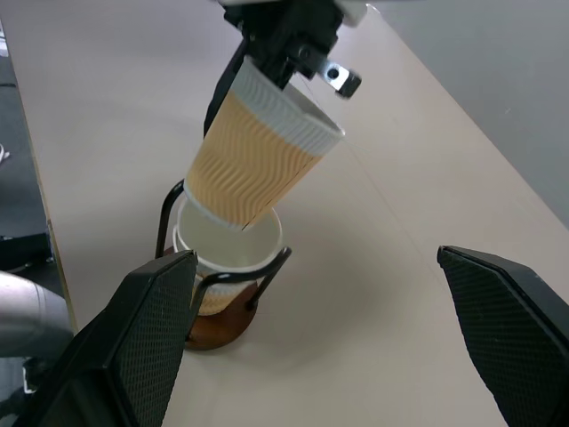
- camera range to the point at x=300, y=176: 21.1 cm
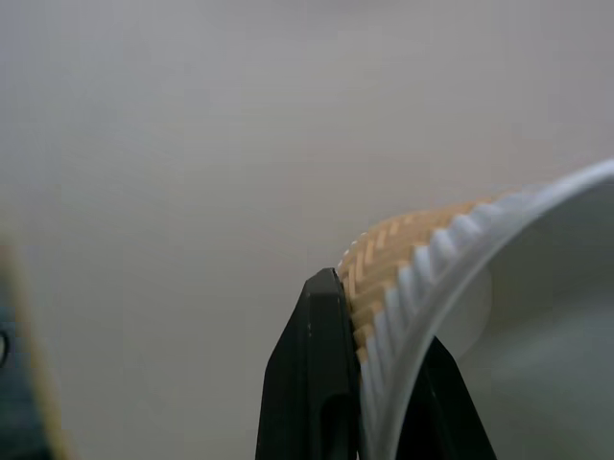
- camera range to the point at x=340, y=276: 10.1 cm
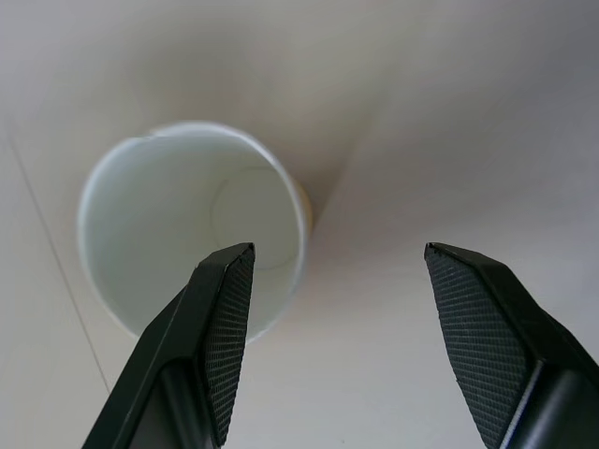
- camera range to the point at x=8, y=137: 23.7 cm
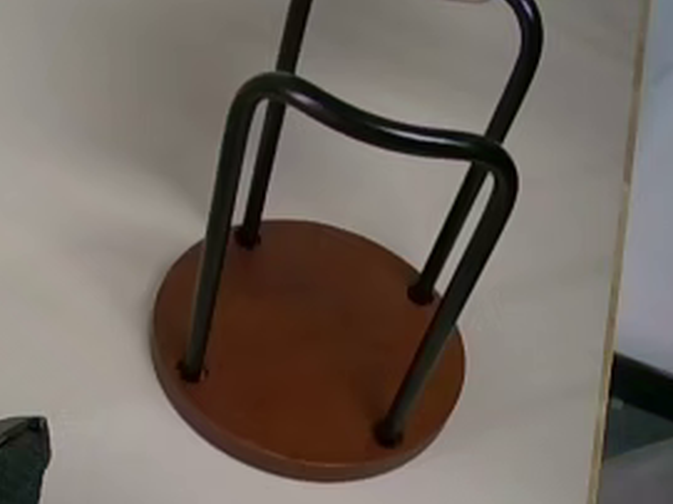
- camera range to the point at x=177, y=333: 30.8 cm
